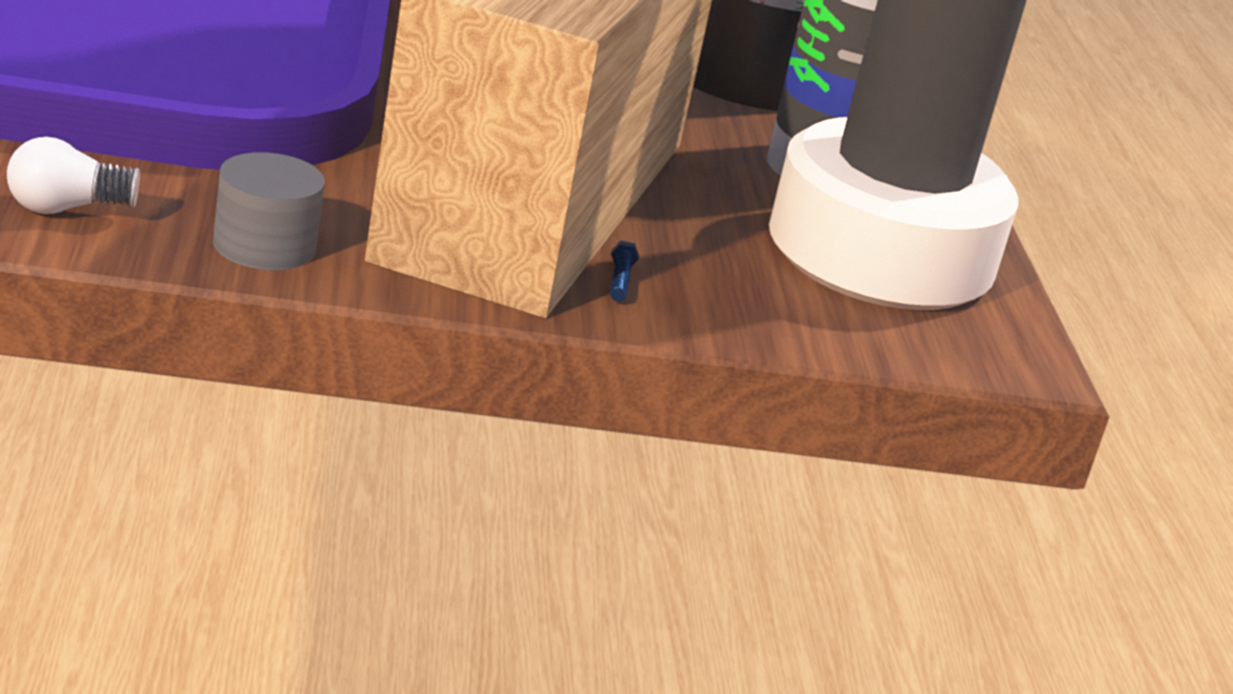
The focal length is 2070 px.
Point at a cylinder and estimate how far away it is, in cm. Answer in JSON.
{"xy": [268, 211], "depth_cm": 58.5}
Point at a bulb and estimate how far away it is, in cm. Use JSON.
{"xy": [66, 178], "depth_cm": 58.8}
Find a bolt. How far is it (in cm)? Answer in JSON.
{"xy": [622, 268], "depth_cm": 62.3}
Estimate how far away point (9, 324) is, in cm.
57.8
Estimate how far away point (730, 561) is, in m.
1.814
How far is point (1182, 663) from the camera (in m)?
1.806
